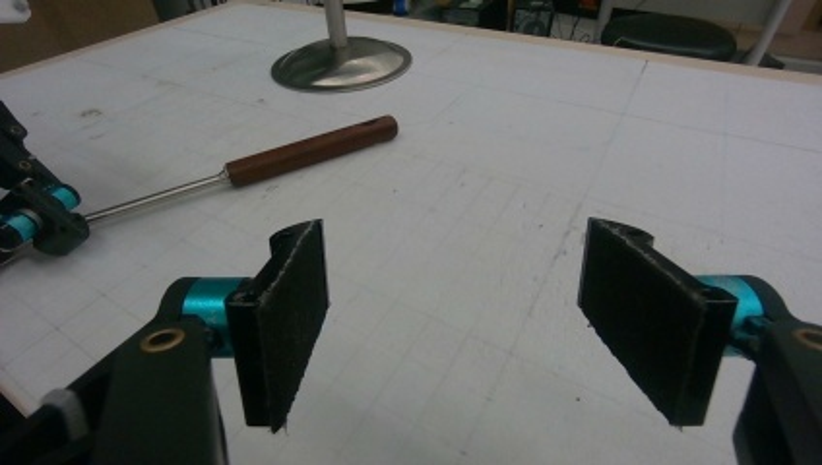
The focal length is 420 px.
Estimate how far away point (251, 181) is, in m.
0.28
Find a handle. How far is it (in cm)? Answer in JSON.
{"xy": [282, 159], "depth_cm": 28.8}
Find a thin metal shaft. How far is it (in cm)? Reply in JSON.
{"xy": [194, 186], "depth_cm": 27.7}
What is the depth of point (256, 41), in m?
0.51
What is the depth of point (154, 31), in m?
0.56
